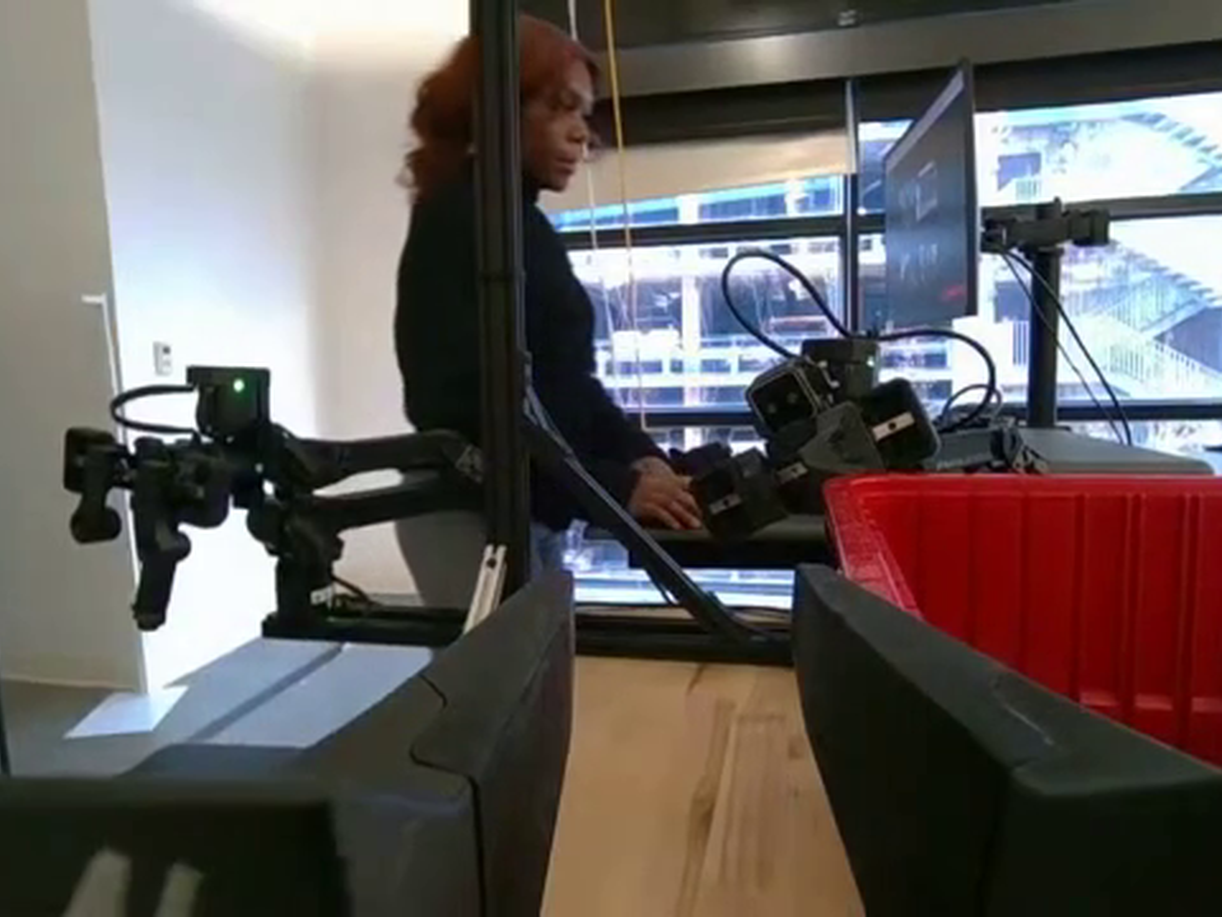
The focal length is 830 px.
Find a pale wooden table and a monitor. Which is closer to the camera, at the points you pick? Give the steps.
Pale wooden table: pixel (675, 790), depth ≈ 53.9 cm
Monitor: pixel (935, 189), depth ≈ 112.8 cm
Depths: 53.9 < 112.8
Closer to the camera: pale wooden table
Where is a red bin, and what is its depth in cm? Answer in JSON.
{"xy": [1111, 599], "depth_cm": 51.6}
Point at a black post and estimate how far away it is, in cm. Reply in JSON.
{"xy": [495, 154], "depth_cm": 72.4}
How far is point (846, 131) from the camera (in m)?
3.129
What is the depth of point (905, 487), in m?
0.534
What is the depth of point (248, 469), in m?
0.822
